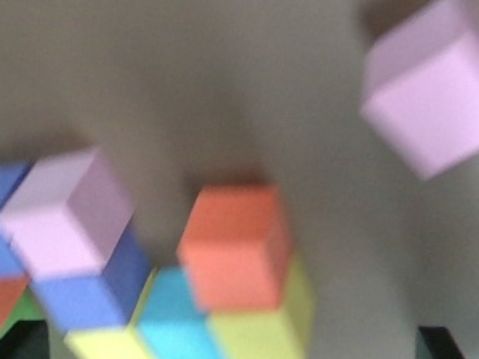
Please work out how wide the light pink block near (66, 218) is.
8.8cm.
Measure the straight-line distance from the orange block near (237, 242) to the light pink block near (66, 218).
12.0cm.
